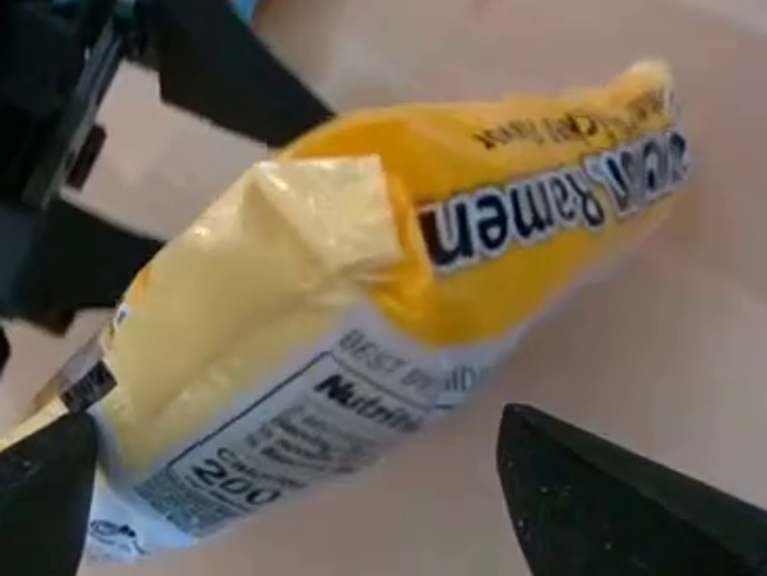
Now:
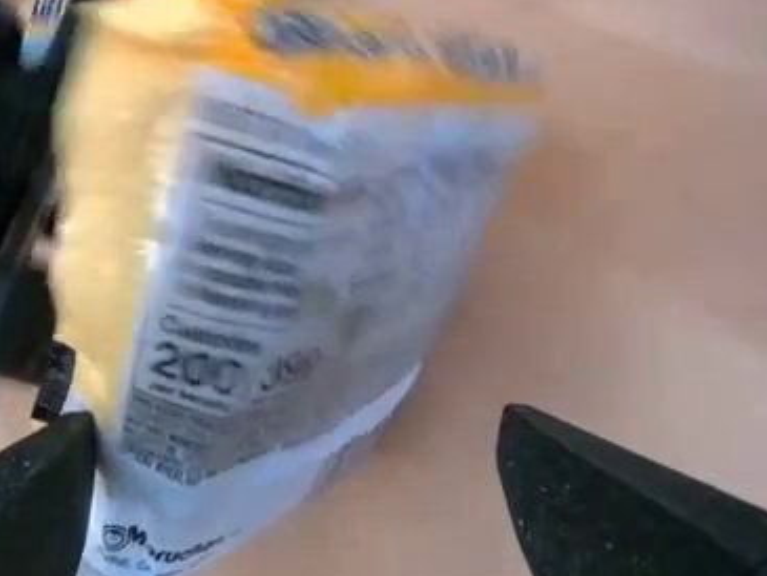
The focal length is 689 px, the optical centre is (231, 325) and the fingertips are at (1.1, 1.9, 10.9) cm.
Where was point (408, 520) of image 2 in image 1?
[430, 496]
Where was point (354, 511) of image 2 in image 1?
[374, 484]
